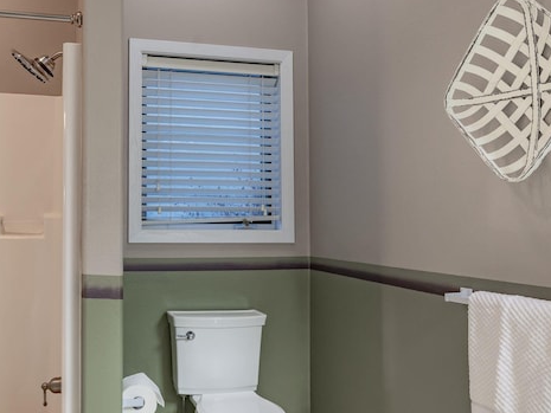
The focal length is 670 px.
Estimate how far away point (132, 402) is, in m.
2.242
